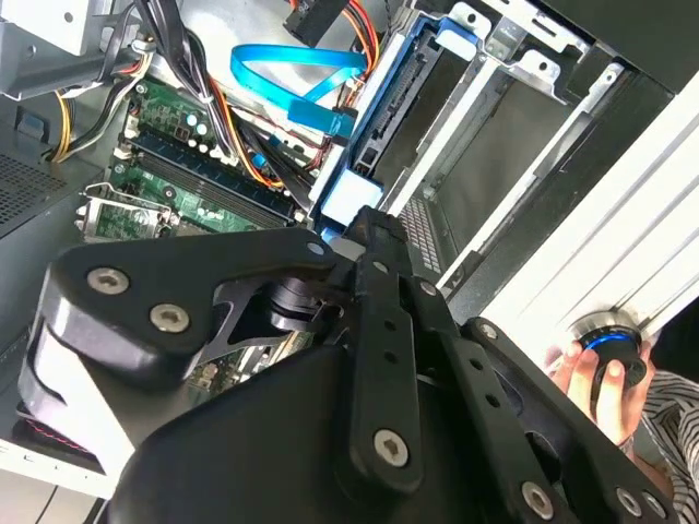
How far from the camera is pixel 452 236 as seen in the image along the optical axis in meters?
0.296

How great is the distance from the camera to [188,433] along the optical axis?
59mm

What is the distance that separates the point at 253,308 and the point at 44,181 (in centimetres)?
30.5

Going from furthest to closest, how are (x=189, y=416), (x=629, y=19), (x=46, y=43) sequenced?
1. (x=46, y=43)
2. (x=629, y=19)
3. (x=189, y=416)

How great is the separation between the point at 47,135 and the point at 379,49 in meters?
0.290

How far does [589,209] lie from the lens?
1.239ft

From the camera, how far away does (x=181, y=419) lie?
6.1 cm

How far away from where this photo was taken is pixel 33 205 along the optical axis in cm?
29.9

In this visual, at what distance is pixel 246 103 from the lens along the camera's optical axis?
345 mm

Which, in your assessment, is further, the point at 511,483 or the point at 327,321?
the point at 327,321

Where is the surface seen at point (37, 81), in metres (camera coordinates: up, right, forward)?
(0.088, -0.153, 0.212)

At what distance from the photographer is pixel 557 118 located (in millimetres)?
219

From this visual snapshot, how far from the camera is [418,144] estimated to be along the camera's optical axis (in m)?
0.202

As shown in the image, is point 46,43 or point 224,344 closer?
point 224,344

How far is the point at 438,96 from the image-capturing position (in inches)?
7.49

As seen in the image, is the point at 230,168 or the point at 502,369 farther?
the point at 230,168

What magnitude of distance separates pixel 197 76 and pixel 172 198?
5.34 inches

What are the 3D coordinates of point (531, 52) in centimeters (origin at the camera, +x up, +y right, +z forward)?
(8.4, 7.4, 17.4)

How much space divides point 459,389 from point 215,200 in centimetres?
31.4

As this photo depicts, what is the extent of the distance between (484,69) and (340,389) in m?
0.159

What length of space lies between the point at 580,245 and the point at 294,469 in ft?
1.328

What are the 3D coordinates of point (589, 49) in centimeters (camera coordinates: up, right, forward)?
(8.1, 9.3, 16.5)

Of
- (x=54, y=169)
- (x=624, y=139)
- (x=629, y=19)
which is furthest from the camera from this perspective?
(x=54, y=169)
